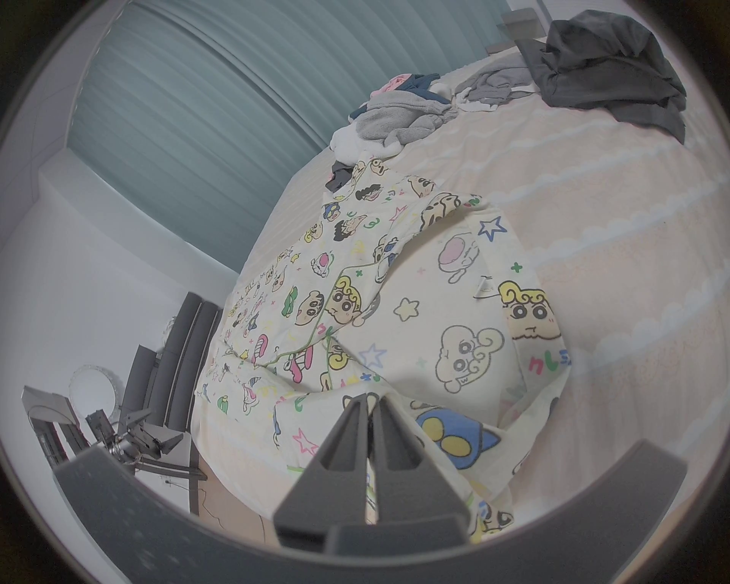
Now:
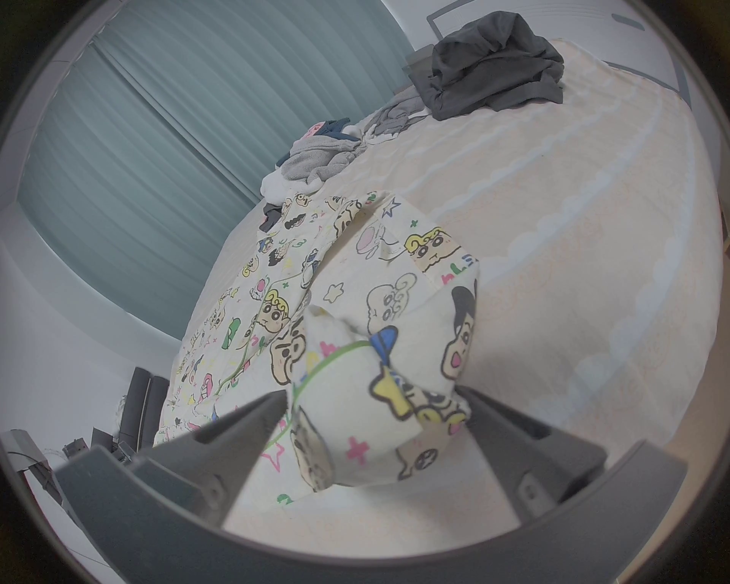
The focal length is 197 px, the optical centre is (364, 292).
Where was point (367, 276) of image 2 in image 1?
[446, 307]
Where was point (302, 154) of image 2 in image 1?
[381, 110]
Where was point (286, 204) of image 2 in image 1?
[359, 167]
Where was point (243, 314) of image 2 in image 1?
[303, 286]
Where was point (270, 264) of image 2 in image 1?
[336, 238]
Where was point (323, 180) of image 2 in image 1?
[402, 144]
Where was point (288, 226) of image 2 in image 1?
[359, 196]
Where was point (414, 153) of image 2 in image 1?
[520, 145]
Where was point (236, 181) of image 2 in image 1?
[303, 124]
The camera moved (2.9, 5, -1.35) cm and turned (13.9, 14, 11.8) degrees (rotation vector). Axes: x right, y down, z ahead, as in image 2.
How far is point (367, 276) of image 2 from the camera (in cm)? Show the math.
Match in image 1: (446, 307)
Lens distortion: small
Corrected for the turn = (446, 307) rotated by (-13.9, -14, -11.8) degrees = (402, 342)
Parallax in y = 342 − 276 = 66 px
Pixels from centre = 342 − 292 = 50 px
Depth = (focal length × move down − pixels from centre × move ahead) / parallax = (197 × 5 − 50 × (-1.35)) / 66 = (985 − (-67.5)) / 66 = 1052.5 / 66 = 15.9 cm
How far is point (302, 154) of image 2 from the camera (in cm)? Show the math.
Match in image 1: (381, 110)
Lens distortion: too large to triangulate
Estimated depth ≈ 39.7 cm
